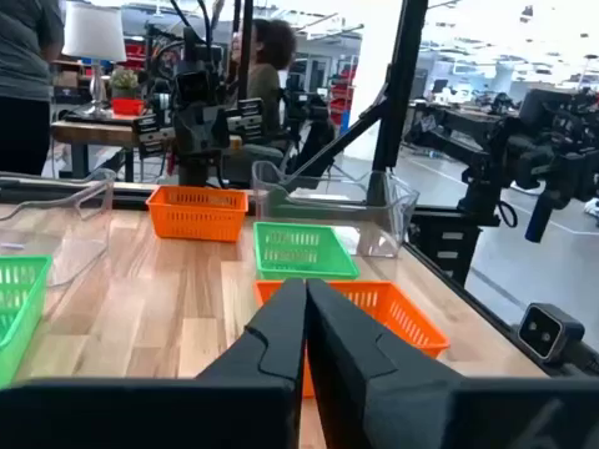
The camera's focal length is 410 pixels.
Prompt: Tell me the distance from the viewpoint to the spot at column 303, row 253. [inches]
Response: Roughly 23.1 inches

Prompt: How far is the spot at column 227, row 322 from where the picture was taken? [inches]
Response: Roughly 16.9 inches

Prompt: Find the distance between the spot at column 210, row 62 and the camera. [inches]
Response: Roughly 23.6 inches

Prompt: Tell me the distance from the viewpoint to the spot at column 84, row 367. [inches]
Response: Roughly 13.2 inches

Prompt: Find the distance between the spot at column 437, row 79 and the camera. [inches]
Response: Roughly 161.8 inches

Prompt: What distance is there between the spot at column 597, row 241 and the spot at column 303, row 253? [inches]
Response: Roughly 153.1 inches

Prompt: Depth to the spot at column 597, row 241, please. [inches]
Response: Roughly 140.0 inches

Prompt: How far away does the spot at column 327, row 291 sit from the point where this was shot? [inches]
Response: Roughly 3.7 inches

